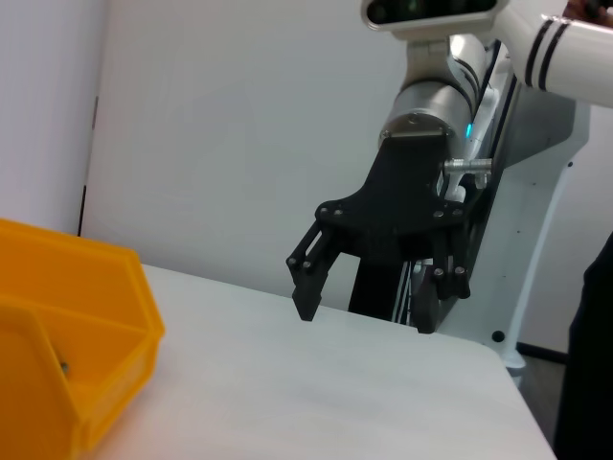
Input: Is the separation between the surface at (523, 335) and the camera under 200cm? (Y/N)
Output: N
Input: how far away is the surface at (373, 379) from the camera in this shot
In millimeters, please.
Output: I'd say 605mm.
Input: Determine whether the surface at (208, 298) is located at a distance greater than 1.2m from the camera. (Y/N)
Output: N
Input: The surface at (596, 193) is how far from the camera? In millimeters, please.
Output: 2651mm, roughly.
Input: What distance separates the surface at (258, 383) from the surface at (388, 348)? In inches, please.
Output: ~7.9in
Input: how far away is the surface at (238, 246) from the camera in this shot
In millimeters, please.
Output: About 818mm from the camera.
